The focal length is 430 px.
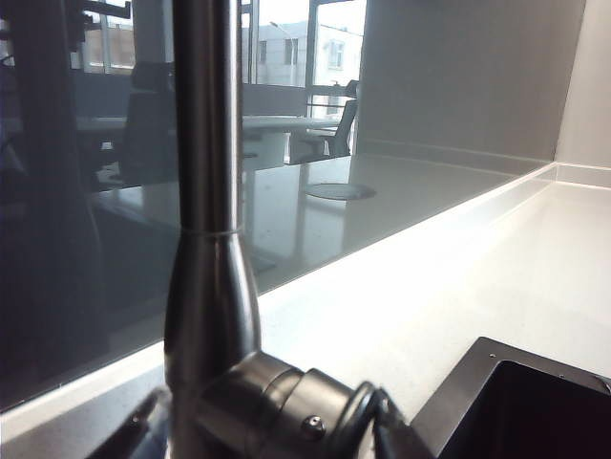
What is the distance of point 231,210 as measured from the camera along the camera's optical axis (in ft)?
0.552

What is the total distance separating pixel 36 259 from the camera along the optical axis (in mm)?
205

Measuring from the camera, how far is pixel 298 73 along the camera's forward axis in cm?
32.7

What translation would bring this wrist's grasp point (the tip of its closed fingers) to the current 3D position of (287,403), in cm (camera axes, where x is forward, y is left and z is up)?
(6.2, 0.0, -2.4)

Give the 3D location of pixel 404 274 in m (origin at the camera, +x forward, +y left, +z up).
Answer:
(0.500, -0.105, -0.051)

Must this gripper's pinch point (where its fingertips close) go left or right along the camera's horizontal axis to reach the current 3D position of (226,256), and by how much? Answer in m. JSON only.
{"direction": "left", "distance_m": 0.025}

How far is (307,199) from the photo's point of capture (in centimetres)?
36.8

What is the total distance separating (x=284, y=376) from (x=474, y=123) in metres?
0.557

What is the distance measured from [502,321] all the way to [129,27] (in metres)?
0.392

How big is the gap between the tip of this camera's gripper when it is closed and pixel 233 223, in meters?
0.088

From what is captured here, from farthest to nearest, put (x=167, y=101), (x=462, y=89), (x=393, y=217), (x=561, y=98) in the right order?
(x=561, y=98), (x=462, y=89), (x=393, y=217), (x=167, y=101)

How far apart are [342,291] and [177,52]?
0.923 feet

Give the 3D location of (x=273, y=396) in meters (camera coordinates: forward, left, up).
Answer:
(0.161, 0.015, -0.061)

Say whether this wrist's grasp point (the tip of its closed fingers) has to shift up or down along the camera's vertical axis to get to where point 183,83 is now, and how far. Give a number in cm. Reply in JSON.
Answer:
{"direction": "up", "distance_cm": 9.0}

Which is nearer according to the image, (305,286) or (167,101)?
(167,101)

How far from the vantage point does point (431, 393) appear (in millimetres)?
312

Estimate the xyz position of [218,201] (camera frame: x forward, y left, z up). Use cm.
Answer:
(16.4, 3.6, 1.1)

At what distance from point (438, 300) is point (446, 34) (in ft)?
1.003

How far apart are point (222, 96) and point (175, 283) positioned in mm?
75

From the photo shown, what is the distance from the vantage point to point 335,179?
39.3cm

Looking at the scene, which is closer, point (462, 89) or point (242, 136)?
point (242, 136)

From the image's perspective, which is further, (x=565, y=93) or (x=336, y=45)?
(x=565, y=93)

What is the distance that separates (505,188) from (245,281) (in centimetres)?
71.5

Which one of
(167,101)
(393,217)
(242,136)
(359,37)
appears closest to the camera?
(242,136)

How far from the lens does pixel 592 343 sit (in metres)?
0.387

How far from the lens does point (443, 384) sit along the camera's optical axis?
312mm

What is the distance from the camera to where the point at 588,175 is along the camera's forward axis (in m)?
1.011
